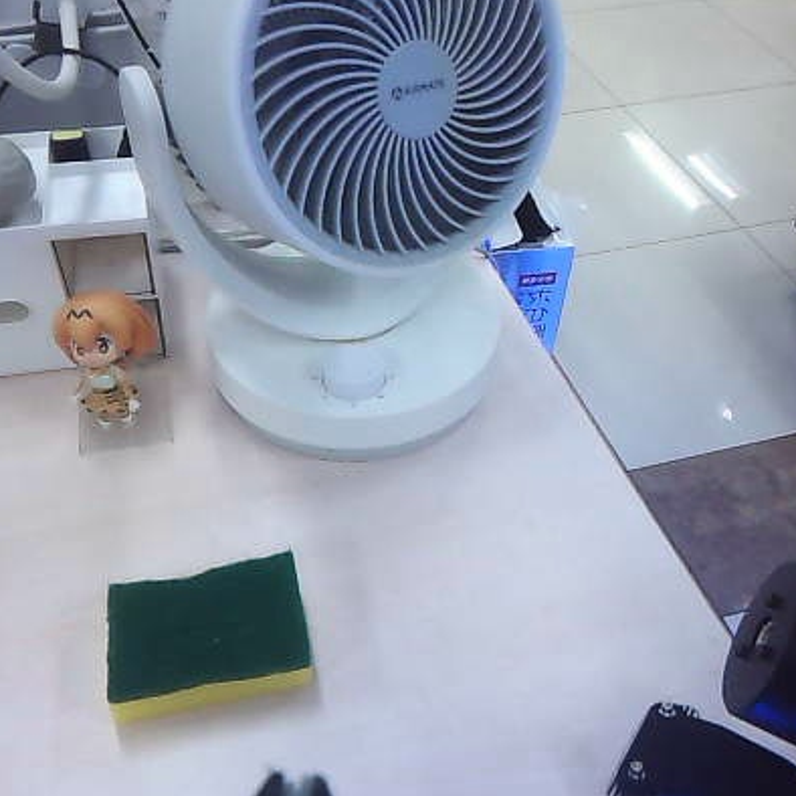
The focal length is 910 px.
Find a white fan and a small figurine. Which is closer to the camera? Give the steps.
White fan: pixel (360, 83), depth ≈ 44.3 cm
Small figurine: pixel (106, 330), depth ≈ 56.5 cm
Comparison: 44.3 < 56.5
Closer: white fan
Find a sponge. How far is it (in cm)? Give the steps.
Location: (217, 635)
Edge pixels: (108, 655), (304, 619)
Apparent size = √((304 − 108)² + (655 − 619)²) = 199 px
True size ≈ 10.1 cm
Distance = focal length × true size / apparent size = 910 × 10.1 / 199 = 46.2 cm
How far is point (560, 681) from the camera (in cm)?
49.9
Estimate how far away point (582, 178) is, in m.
2.29
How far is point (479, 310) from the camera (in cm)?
64.2
